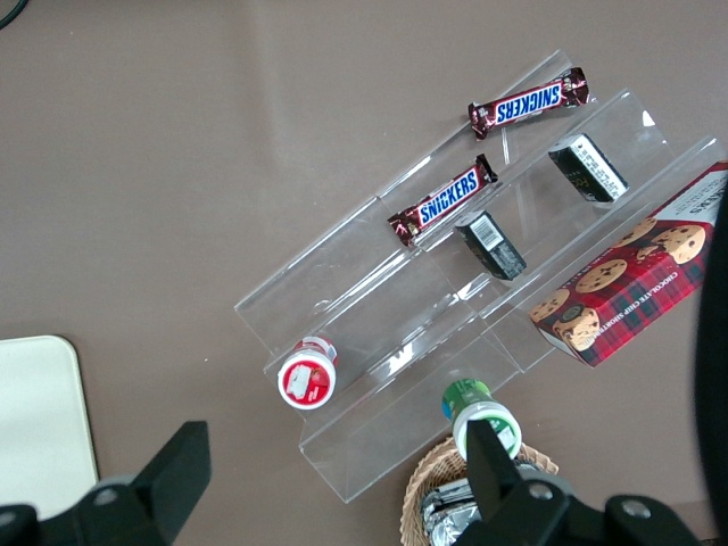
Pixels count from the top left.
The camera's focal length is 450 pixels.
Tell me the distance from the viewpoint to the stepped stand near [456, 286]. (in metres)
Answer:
0.598
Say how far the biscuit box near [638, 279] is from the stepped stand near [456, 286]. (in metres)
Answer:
0.253
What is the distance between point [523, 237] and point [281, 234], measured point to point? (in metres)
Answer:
0.315
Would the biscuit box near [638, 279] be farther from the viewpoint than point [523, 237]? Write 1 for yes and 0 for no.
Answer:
0
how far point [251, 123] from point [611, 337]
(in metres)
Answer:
0.467
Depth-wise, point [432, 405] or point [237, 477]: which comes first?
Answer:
point [432, 405]
